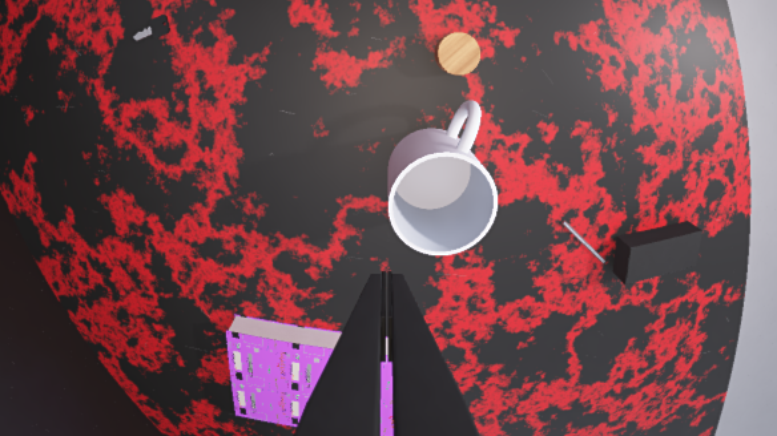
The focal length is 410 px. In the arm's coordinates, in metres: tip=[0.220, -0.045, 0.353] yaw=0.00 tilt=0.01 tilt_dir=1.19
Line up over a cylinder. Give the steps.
Cylinder: pixel (457, 53)
Spot straight below the gripper: (386, 136)
Offset right in the image ≈ 0.058 m
Offset up in the image ≈ 0.076 m
Image right, in the arm's axes = (cos(yaw), sin(yaw)) = (cos(0.00), sin(0.00)) = (1.000, 0.000)
Image up, in the arm's axes = (-sin(yaw), cos(yaw)) = (0.000, 1.000)
Move = offset right × image right + offset up × image up = 0.058 × (1.000, 0.000) + 0.076 × (0.000, 1.000) = (0.058, 0.076) m
Target = tip + move = (0.220, -0.045) + (0.058, 0.076) = (0.278, 0.031) m
Distance to move = √(0.058² + 0.076²) = 0.096 m
Lined up before moving (within 0.02 m)? 0.096 ≥ 0.02, so no
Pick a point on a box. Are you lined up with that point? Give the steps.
Box: pixel (656, 251)
Spot straight below the gripper: (386, 136)
Offset right in the image ≈ 0.294 m
Offset up in the image ≈ -0.117 m
Image right, in the arm's axes = (cos(yaw), sin(yaw)) = (cos(0.00), sin(0.00)) = (1.000, 0.000)
Image up, in the arm's axes = (-sin(yaw), cos(yaw)) = (0.000, 1.000)
Move = offset right × image right + offset up × image up = 0.294 × (1.000, 0.000) + (-0.117) × (0.000, 1.000) = (0.294, -0.117) m
Target = tip + move = (0.220, -0.045) + (0.294, -0.117) = (0.514, -0.162) m
Distance to move = √(0.294² + (-0.117)²) = 0.316 m
Lined up (within 0.02 m)? 0.316 ≥ 0.02, so no
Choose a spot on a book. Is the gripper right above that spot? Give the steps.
Book: pixel (286, 370)
Spot straight below the gripper: (386, 136)
Offset right in the image ≈ -0.113 m
Offset up in the image ≈ -0.255 m
Image right, in the arm's axes = (cos(yaw), sin(yaw)) = (cos(0.00), sin(0.00)) = (1.000, 0.000)
Image up, in the arm's axes = (-sin(yaw), cos(yaw)) = (0.000, 1.000)
Move = offset right × image right + offset up × image up = -0.113 × (1.000, 0.000) + (-0.255) × (0.000, 1.000) = (-0.113, -0.255) m
Target = tip + move = (0.220, -0.045) + (-0.113, -0.255) = (0.107, -0.300) m
Distance to move = √((-0.113)² + (-0.255)²) = 0.279 m
Lined up (within 0.02 m)? 0.279 ≥ 0.02, so no
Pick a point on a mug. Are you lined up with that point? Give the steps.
Mug: pixel (441, 188)
Spot straight below the gripper: (386, 136)
Offset right in the image ≈ 0.051 m
Offset up in the image ≈ -0.048 m
Image right, in the arm's axes = (cos(yaw), sin(yaw)) = (cos(0.00), sin(0.00)) = (1.000, 0.000)
Image up, in the arm's axes = (-sin(yaw), cos(yaw)) = (0.000, 1.000)
Move = offset right × image right + offset up × image up = 0.051 × (1.000, 0.000) + (-0.048) × (0.000, 1.000) = (0.051, -0.048) m
Target = tip + move = (0.220, -0.045) + (0.051, -0.048) = (0.271, -0.093) m
Distance to move = √(0.051² + (-0.048)²) = 0.070 m
Lined up (within 0.02 m)? 0.070 ≥ 0.02, so no
